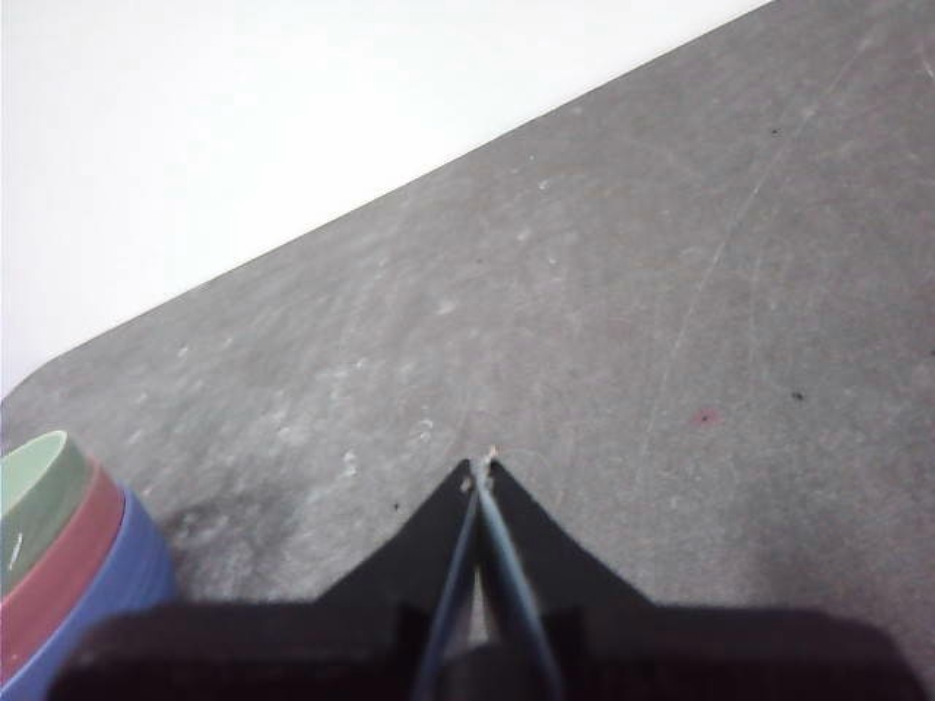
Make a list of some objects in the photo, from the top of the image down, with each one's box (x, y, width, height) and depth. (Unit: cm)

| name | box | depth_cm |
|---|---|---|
| green bowl | [0, 431, 91, 163] | 27.9 |
| pink bowl | [0, 464, 124, 219] | 26.6 |
| blue bowl | [0, 488, 177, 213] | 30.9 |

